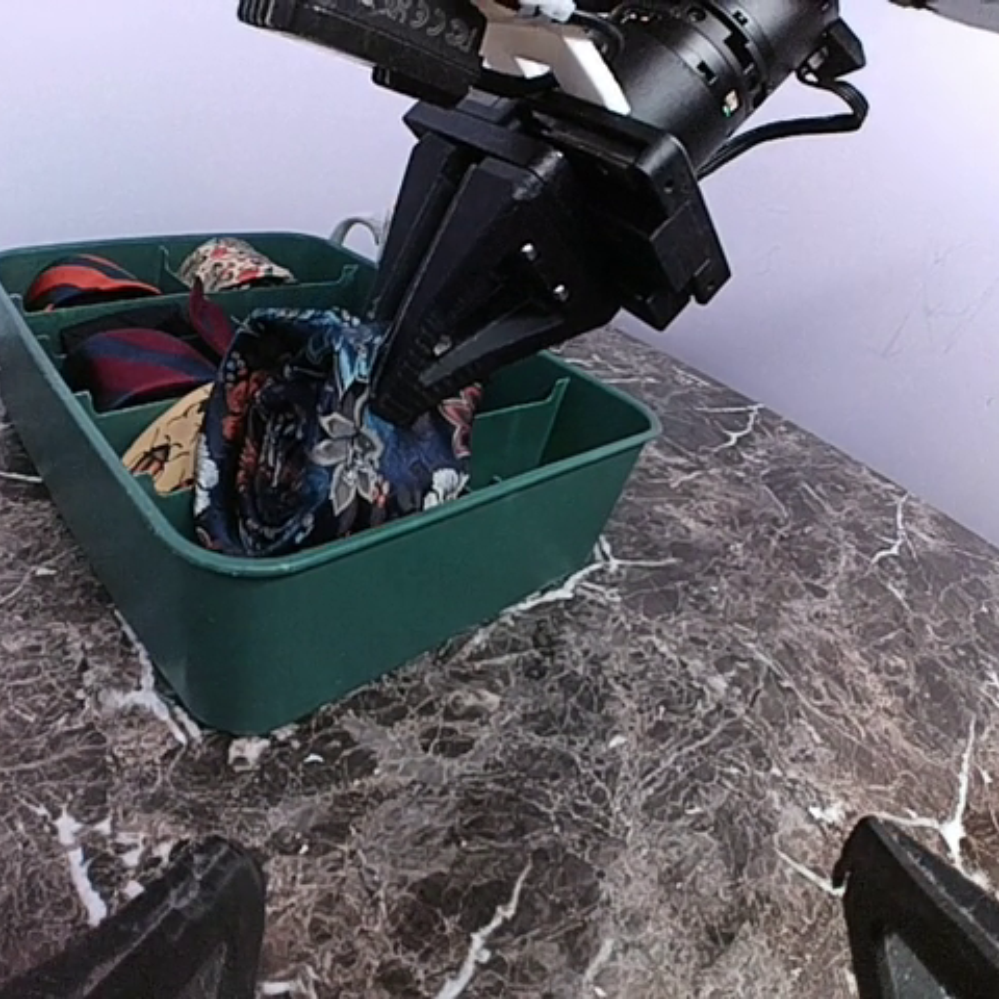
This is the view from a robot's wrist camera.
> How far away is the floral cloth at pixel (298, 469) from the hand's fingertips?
133 mm
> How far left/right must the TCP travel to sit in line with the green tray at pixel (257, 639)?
left 80 mm
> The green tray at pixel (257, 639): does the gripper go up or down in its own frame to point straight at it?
down
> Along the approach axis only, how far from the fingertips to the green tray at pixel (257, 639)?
90 mm
